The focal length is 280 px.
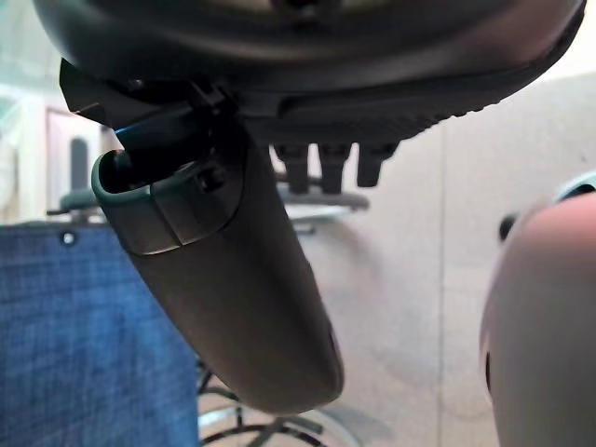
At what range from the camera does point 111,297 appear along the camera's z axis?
31.3 centimetres

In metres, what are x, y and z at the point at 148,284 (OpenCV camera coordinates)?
(-0.033, 0.012, 0.063)

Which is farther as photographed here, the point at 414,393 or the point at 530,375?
the point at 414,393

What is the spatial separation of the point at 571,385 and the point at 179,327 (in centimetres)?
17.9

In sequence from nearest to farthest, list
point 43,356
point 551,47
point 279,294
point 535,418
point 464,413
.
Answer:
1. point 551,47
2. point 279,294
3. point 535,418
4. point 43,356
5. point 464,413

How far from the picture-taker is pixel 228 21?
0.040 m

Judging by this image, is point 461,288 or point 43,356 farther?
point 461,288

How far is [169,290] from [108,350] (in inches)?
12.74

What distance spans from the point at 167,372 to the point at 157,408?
3.9 cm

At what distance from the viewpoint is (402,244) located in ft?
1.879

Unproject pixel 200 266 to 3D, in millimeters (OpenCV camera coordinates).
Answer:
(-21, 7, 61)

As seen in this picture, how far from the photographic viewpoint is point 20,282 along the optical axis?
0.254m

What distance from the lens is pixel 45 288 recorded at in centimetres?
26.8

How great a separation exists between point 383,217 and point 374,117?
552 millimetres

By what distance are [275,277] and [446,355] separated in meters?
0.593

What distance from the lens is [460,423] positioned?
52.4 centimetres

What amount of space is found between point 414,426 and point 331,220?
45.2 cm

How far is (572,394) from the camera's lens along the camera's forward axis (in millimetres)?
131

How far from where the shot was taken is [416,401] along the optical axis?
0.560 metres

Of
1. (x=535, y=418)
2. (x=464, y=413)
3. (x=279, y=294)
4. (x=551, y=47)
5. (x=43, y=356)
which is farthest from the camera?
(x=464, y=413)

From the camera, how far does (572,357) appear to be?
13.5 cm

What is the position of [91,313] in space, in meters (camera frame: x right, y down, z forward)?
(-0.218, 0.085, 0.297)

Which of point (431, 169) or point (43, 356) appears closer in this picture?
point (43, 356)
